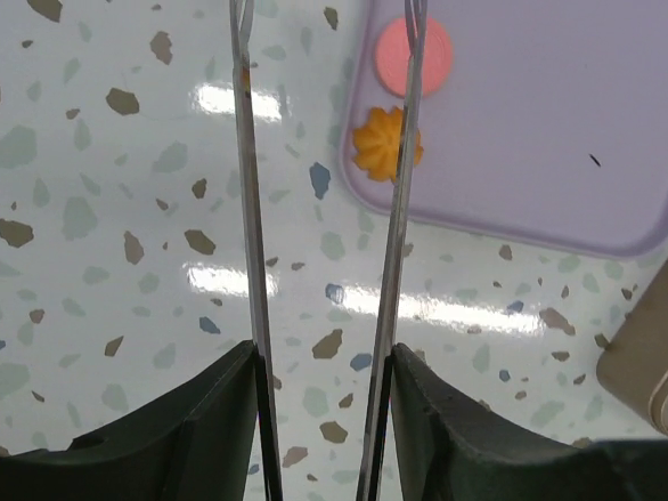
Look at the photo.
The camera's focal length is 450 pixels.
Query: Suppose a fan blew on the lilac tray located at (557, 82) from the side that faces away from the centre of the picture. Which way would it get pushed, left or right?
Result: Left.
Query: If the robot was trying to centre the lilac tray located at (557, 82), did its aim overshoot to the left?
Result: Yes.
